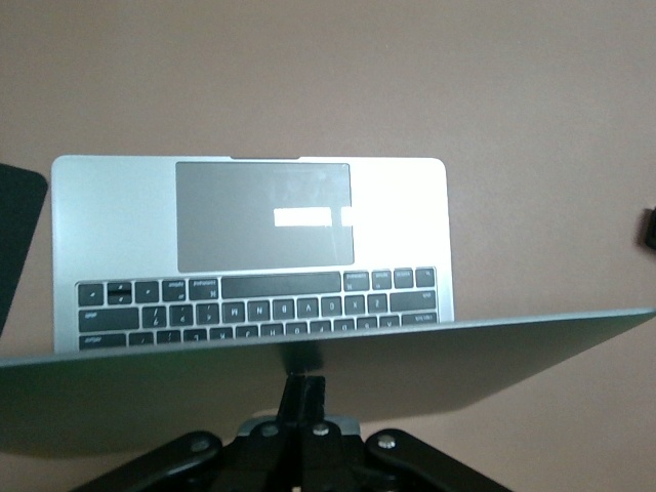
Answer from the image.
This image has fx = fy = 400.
Which is more close to camera, pixel (127, 68) or pixel (431, 73)?
pixel (127, 68)
Tell me the distance from the camera to pixel (127, 24).
30.4cm
Now determine: pixel (421, 97) or pixel (115, 193), which is farther from the camera?
pixel (421, 97)
